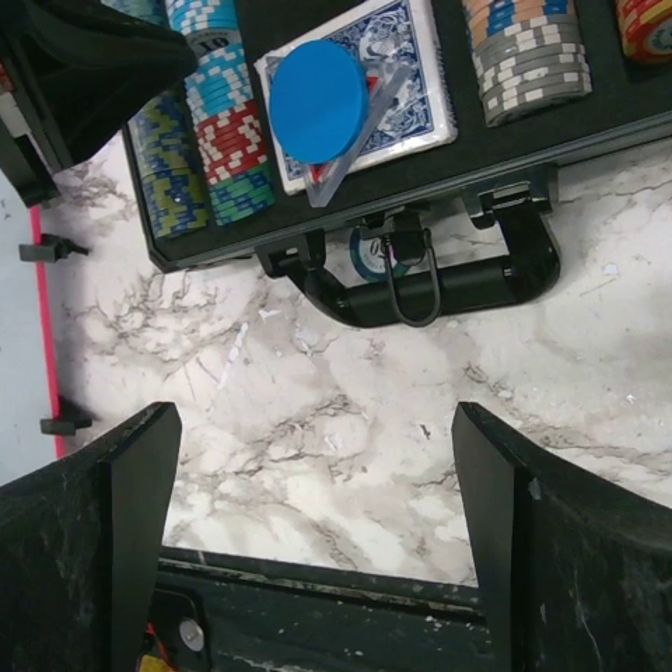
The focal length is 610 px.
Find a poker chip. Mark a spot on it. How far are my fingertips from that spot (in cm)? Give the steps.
Where the fingertips would meet: at (317, 416), depth ≈ 14.9 cm
Poker chip: at (522, 31), depth ≈ 21.1 cm
Ahead = object depth − fingertip depth = 21.1 − 14.9 = 6.2 cm
Right of the fingertips ≈ 6.9 cm
Down from the fingertips ≈ -12.6 cm
Distance = √(ahead² + right² + down²) = √(6.2² + 6.9² + (-12.6)²) = 15.6 cm
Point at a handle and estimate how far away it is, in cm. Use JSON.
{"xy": [503, 280], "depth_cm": 27.9}
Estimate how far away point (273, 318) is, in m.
0.396
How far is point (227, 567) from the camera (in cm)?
47.5
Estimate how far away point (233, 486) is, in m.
0.451
